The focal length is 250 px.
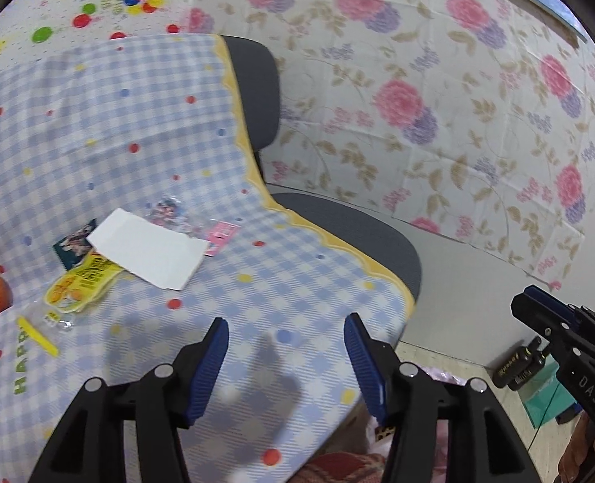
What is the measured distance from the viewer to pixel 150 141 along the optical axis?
0.326 meters

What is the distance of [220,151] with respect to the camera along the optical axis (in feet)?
1.366

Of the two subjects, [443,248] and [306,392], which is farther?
[443,248]

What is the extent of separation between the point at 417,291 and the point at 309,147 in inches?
17.37

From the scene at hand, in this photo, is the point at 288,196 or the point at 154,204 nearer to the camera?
the point at 154,204

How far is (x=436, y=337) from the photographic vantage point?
2.275 feet

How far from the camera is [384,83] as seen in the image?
17.96 inches

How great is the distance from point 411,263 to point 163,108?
452mm

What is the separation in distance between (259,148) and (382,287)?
1.179 feet

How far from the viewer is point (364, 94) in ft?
1.598

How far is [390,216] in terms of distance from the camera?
0.598 meters

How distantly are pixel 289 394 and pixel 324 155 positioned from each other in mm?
545

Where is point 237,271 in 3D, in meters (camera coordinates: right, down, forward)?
(-0.068, 0.034, 0.280)

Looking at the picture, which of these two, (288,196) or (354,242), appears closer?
(354,242)

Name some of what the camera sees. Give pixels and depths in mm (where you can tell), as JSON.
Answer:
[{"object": "blue checked cloth", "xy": [287, 279], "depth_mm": 276}, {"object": "yellow strip", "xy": [37, 337]}, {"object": "pink wrapper", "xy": [221, 234], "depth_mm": 349}, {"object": "grey chair seat", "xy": [368, 230], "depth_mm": 384}, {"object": "dark picture card", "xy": [76, 245], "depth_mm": 246}, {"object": "yellow wrapper", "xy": [82, 286], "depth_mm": 202}]

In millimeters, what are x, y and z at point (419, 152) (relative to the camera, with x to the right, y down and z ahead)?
(275, -205, 498)

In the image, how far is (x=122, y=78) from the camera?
0.852 ft

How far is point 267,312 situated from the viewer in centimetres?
23.1
